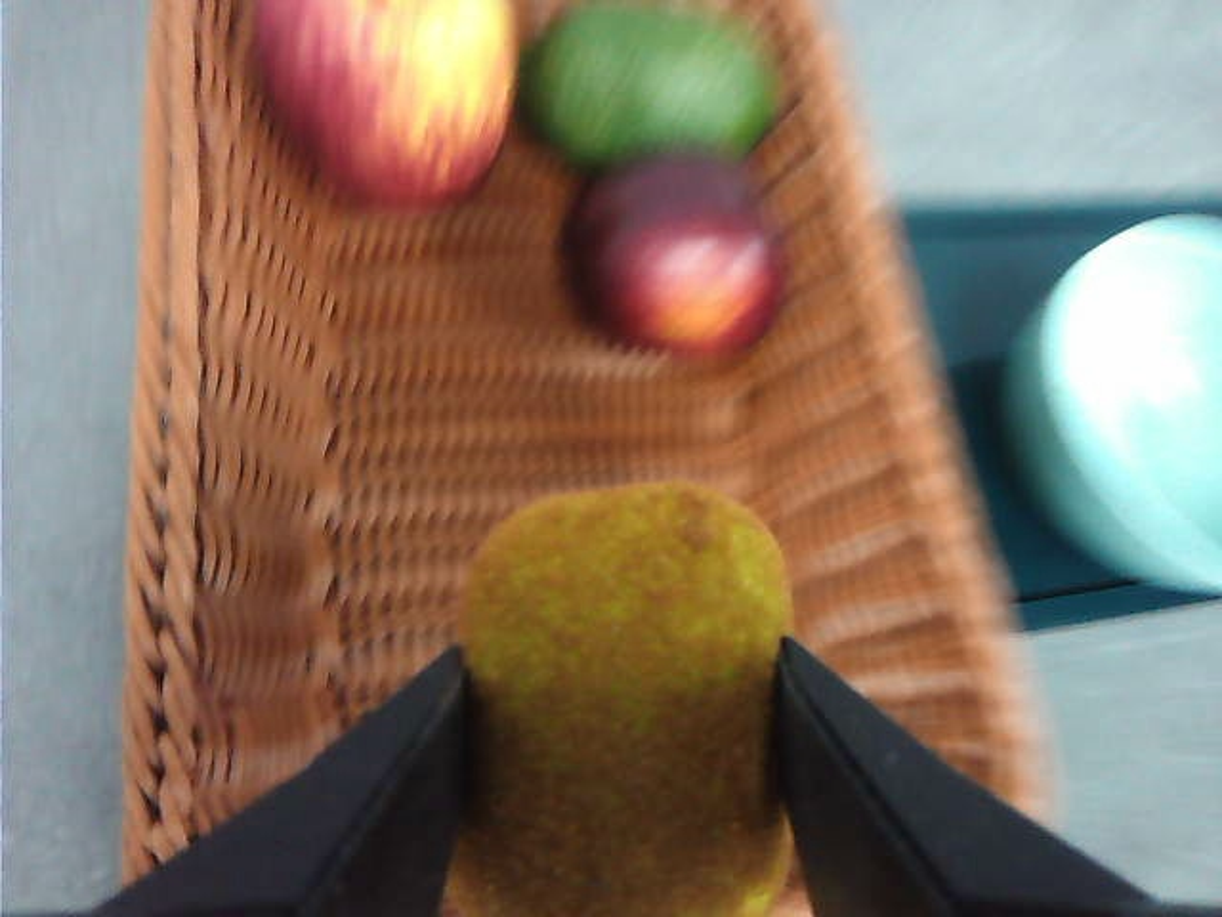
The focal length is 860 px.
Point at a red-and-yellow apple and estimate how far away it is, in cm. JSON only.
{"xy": [392, 86], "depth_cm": 22.2}
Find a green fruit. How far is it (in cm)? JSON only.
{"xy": [625, 619], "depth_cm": 11.0}
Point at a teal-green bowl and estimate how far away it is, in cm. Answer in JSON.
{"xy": [1114, 373], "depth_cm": 32.3}
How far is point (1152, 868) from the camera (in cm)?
26.4
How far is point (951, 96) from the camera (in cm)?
36.0
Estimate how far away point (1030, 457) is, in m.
0.29
